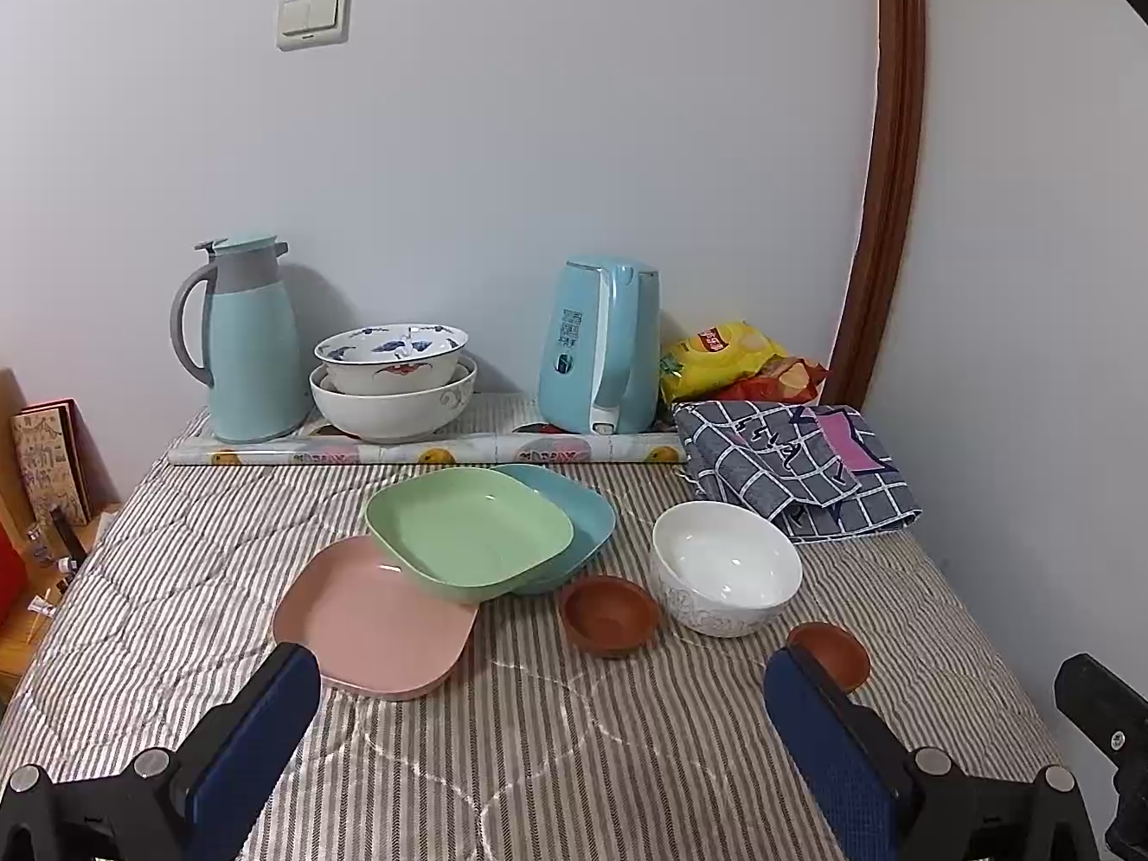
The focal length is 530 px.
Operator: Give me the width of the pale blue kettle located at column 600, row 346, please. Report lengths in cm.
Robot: 13.3 cm
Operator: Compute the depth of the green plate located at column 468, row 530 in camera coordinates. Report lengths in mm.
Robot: 431 mm
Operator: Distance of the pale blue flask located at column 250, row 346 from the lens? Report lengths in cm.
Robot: 51.6 cm
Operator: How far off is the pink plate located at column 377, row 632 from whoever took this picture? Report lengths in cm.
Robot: 36.5 cm
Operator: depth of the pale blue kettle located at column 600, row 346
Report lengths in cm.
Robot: 55.3 cm
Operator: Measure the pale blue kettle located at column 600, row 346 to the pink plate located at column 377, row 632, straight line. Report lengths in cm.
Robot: 36.8 cm
